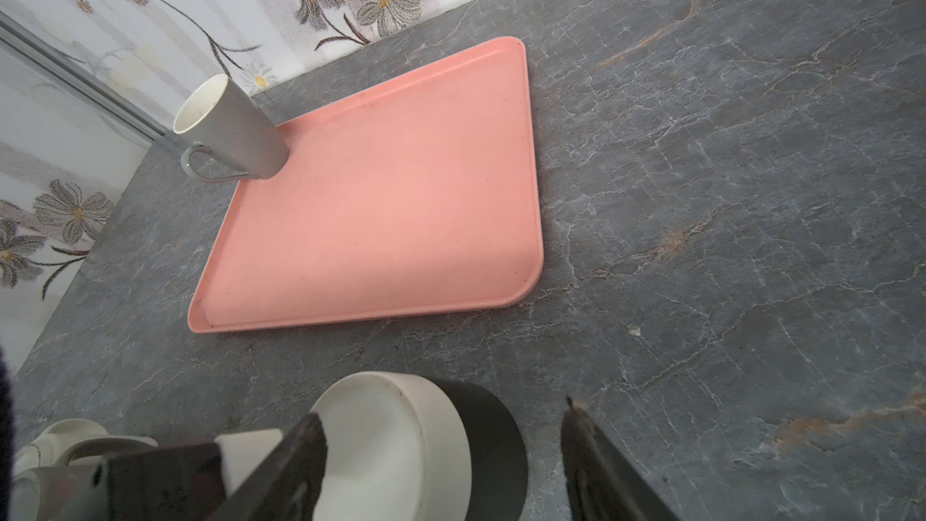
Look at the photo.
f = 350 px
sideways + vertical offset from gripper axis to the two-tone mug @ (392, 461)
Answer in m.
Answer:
left by 0.017 m, down by 0.044 m
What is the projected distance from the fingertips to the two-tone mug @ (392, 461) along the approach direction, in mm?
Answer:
20 mm
